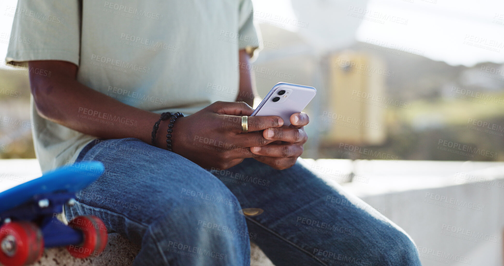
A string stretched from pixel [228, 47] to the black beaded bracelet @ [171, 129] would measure 28.1 cm.
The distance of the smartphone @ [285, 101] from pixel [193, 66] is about 20.6 cm.
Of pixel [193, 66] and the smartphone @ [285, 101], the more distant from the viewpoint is pixel [193, 66].
